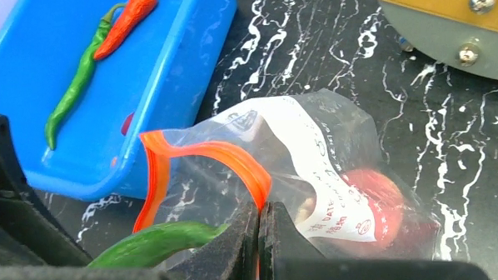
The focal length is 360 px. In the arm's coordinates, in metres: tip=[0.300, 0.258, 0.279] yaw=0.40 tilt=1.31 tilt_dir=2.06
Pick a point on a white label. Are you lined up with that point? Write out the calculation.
White label: pixel (341, 219)
Going straight down, the gripper lands at: (347, 278)
Offset right in the image ≈ 0.029 m
Offset up in the image ≈ 0.000 m
Image right, in the arm's axes = (cos(yaw), sin(yaw)) = (cos(0.40), sin(0.40)) = (0.921, 0.389)
Image up, in the arm's axes = (-sin(yaw), cos(yaw)) = (-0.389, 0.921)
Move = offset right × image right + offset up × image up = 0.029 × (0.921, 0.389) + 0.000 × (-0.389, 0.921) = (0.027, 0.011) m
New position = tip + move = (0.300, 0.258) + (0.027, 0.011) = (0.327, 0.269) m
Length of the move = √(0.027² + 0.011²) = 0.029 m
Lined up (within 0.02 m)? 0.029 ≥ 0.02, so no
